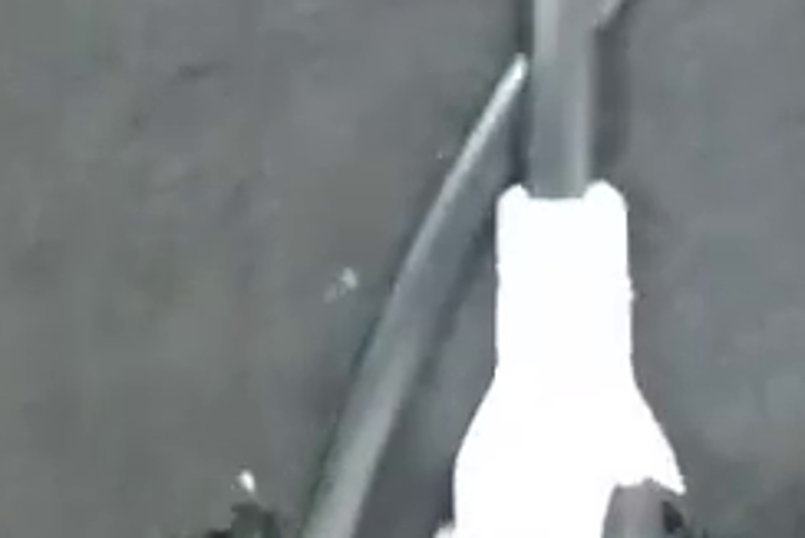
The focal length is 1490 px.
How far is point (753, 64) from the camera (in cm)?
11.7
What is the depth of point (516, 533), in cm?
13.1
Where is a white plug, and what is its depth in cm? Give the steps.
Location: (562, 434)
Endpoints: (463, 444), (680, 486)
Apparent span = sqrt((680 - 463)^2 + (486 - 444)^2) = 221 px
Real span ≈ 2.0 cm
Distance = focal length * real span / apparent span = 1490 * 2.0 / 221 = 13.5 cm
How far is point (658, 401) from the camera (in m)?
0.131
